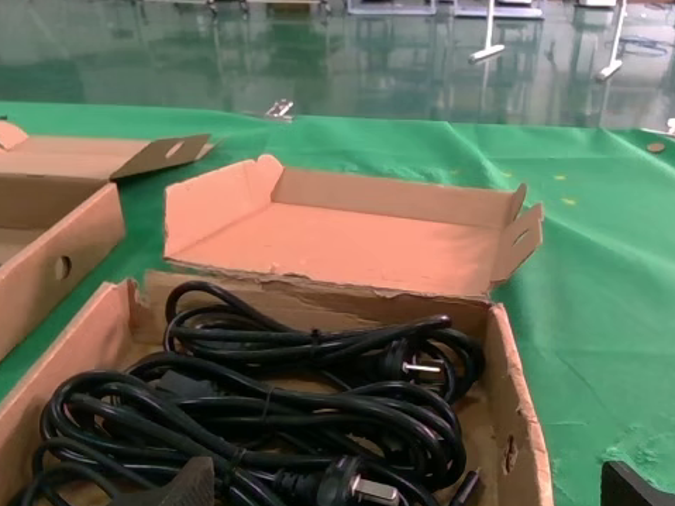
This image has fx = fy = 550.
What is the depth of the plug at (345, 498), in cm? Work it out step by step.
True size ~ 4.8 cm
Edges: (287, 496), (397, 500)
Size in the image = sqrt((397 - 287)**2 + (500 - 496)**2) = 110 px
Distance = focal length * true size / size in the image = 550 * 4.8 / 110 = 24.0 cm
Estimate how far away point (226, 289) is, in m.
0.358
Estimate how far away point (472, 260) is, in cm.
42.8
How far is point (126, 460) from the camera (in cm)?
25.6
